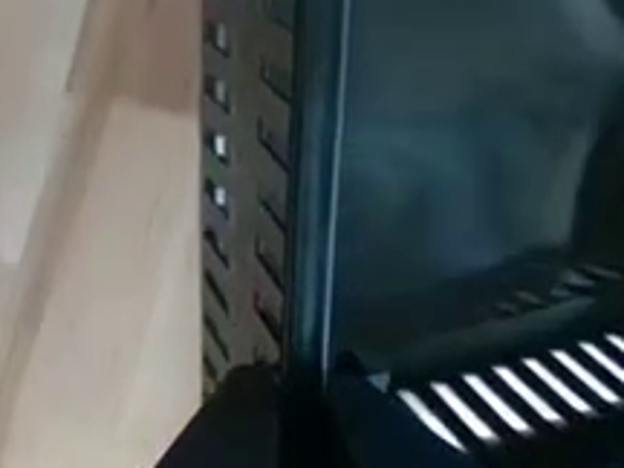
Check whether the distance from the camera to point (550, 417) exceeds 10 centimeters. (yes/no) yes
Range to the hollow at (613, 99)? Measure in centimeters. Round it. roughly 23 centimeters
